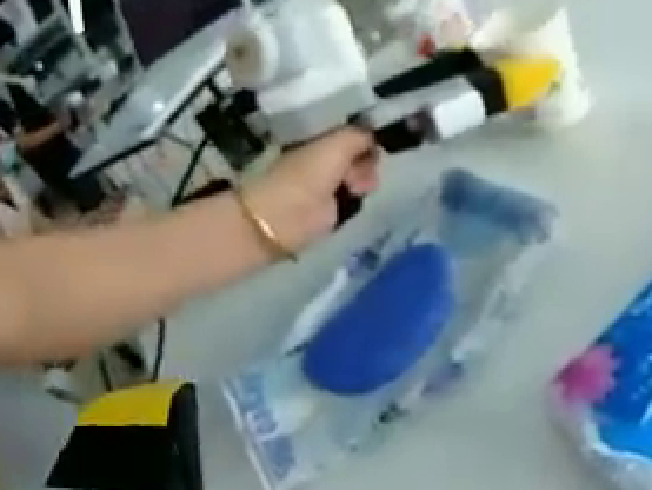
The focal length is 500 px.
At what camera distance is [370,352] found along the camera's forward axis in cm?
26.6

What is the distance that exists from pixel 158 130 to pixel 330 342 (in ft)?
1.155

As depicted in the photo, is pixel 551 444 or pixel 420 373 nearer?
pixel 551 444

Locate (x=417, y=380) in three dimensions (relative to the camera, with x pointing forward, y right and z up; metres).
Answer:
(0.233, 0.041, -0.066)

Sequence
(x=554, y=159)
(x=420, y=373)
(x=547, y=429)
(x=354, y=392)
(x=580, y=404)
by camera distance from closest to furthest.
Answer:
(x=580, y=404) < (x=547, y=429) < (x=420, y=373) < (x=354, y=392) < (x=554, y=159)

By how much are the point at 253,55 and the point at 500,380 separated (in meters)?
0.196

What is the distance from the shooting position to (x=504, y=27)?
315 millimetres

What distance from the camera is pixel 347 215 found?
12.54 inches

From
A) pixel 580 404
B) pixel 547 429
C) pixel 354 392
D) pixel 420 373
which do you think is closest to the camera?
pixel 580 404

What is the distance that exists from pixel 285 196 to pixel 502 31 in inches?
7.61

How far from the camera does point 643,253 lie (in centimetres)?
20.7

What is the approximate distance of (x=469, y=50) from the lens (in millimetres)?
311

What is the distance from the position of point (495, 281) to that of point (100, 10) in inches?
185.25

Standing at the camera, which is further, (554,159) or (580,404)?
(554,159)

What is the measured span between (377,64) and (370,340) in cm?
46.3

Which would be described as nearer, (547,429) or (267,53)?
(547,429)

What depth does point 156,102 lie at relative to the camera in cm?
59.4

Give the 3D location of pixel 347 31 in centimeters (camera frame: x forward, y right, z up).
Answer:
(25.1, 0.7, 11.3)

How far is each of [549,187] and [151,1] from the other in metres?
0.726

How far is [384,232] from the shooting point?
1.165ft

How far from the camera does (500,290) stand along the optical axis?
23.1 cm

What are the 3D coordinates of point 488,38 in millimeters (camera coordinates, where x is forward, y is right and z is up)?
(310, 108, 143)

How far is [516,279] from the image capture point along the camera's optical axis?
0.767 feet
